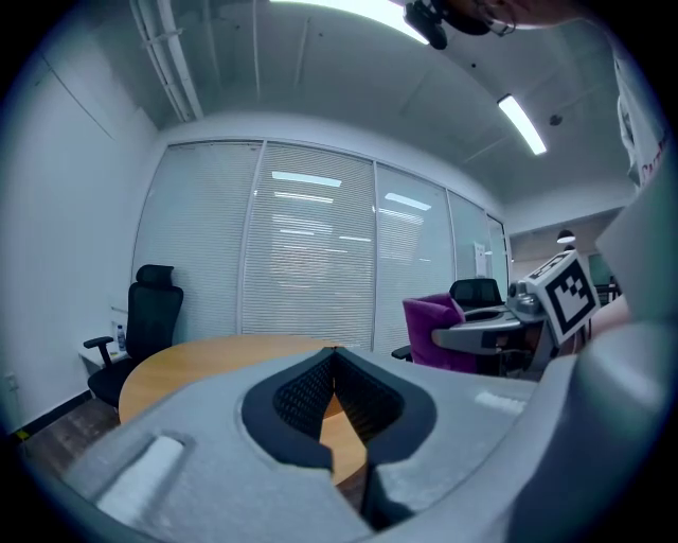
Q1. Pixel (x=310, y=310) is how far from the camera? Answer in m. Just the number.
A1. 1.25

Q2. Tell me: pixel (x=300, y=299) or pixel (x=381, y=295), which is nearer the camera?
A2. pixel (x=300, y=299)

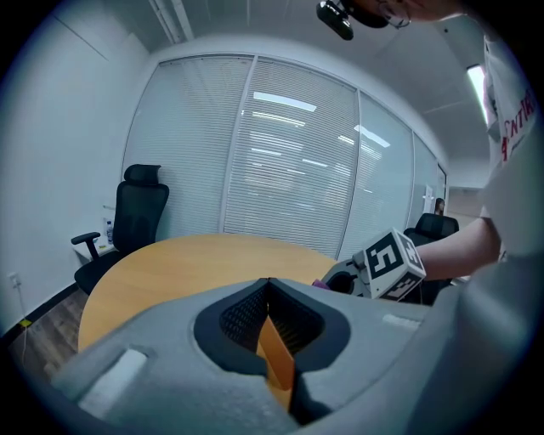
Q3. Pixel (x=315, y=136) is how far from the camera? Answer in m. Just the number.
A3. 0.99

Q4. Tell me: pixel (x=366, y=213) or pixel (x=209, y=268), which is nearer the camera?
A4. pixel (x=209, y=268)

